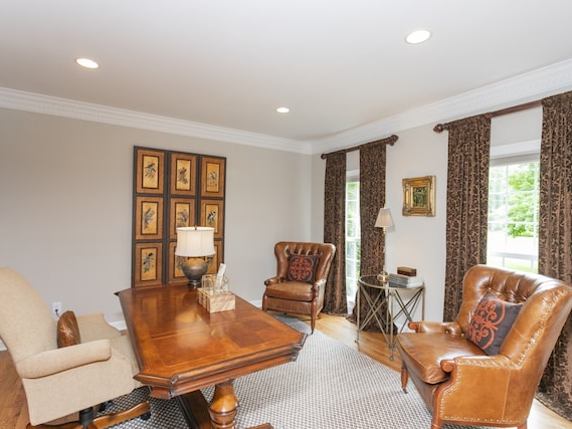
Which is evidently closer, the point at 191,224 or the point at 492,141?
the point at 492,141

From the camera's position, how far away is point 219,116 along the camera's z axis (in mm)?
3884

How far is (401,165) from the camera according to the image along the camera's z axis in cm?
374

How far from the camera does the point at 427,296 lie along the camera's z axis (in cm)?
342

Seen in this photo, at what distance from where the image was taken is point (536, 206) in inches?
106

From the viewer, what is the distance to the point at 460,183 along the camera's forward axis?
306cm

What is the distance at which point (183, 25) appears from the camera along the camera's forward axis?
2.02m

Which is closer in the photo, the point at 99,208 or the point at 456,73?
the point at 456,73

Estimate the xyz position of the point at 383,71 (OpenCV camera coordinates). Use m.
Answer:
(0.81, -1.18, 2.62)

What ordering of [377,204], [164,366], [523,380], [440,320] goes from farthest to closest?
[377,204] → [440,320] → [523,380] → [164,366]

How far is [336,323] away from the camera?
4141 mm

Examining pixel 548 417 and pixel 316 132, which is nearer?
pixel 548 417

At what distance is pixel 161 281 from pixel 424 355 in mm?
3188

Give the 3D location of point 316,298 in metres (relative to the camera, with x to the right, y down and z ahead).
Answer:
(0.36, 1.01, 3.78)

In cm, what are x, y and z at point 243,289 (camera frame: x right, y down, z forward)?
(-62, 111, 466)

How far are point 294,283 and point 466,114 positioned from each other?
270 cm

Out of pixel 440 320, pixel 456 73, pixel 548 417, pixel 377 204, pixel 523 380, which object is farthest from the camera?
pixel 377 204

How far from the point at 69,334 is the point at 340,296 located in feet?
11.2

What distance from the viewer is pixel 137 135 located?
3.90 meters

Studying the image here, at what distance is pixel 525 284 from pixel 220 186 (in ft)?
11.6

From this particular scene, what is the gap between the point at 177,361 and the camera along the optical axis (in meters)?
1.44

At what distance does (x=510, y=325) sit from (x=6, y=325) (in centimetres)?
280

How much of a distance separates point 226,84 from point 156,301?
1976 mm
